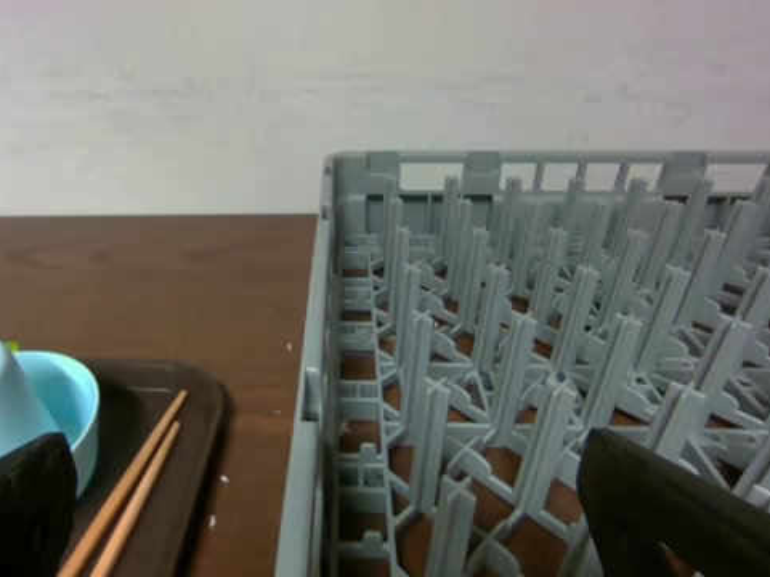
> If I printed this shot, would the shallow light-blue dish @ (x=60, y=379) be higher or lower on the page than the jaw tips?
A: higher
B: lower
A: higher
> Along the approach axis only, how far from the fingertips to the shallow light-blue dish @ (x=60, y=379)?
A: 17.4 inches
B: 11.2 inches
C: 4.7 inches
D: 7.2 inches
D: 7.2 inches
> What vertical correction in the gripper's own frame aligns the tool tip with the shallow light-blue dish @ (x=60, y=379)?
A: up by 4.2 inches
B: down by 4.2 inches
B: down by 4.2 inches
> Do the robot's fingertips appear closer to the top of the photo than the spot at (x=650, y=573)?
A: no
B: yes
B: yes
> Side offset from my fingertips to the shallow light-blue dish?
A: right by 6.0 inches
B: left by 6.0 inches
B: left by 6.0 inches
